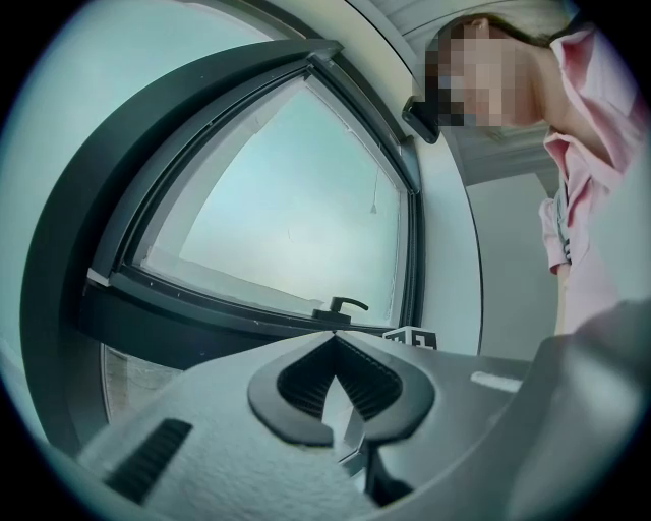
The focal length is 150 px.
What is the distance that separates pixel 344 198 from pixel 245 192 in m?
0.300

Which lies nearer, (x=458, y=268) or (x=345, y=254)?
(x=345, y=254)

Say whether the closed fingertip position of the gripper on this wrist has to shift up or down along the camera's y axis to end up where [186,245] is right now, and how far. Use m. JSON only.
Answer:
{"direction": "up", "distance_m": 0.072}

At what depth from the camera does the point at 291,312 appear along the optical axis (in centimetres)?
30.9

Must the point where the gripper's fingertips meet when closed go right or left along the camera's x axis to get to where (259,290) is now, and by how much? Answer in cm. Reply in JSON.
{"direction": "left", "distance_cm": 14.1}

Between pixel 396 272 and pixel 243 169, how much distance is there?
0.684 meters

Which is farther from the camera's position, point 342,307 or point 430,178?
point 430,178

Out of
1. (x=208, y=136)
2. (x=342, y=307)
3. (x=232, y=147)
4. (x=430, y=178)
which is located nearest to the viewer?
(x=208, y=136)

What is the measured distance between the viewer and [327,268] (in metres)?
0.397

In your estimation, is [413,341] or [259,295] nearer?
[413,341]

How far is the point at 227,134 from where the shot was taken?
9.18 inches

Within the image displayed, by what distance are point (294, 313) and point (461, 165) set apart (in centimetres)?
117.7

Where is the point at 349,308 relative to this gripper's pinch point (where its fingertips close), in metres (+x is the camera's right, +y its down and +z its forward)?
(0.052, 0.099, 0.332)

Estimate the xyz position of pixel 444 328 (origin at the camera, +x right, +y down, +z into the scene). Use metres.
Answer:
(0.478, 0.295, 0.522)

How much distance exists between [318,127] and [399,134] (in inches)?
40.59

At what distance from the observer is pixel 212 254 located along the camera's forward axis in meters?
0.226

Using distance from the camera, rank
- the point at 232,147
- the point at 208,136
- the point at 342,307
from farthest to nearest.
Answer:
the point at 342,307 > the point at 232,147 > the point at 208,136

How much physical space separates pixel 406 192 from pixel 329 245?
2.208 feet

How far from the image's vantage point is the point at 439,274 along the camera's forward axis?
61.4cm

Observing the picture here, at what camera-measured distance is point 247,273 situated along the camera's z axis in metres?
0.265

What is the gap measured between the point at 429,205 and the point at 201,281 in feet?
3.321

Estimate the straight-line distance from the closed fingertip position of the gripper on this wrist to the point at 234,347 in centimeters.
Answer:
17.3

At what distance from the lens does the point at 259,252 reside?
28.5 cm

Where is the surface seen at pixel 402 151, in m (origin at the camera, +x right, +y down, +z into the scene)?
(0.578, -0.846, 1.014)

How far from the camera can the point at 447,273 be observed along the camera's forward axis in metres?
0.594

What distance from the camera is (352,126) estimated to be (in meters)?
0.532

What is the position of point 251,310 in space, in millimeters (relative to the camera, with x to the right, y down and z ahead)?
(-116, 80, 209)
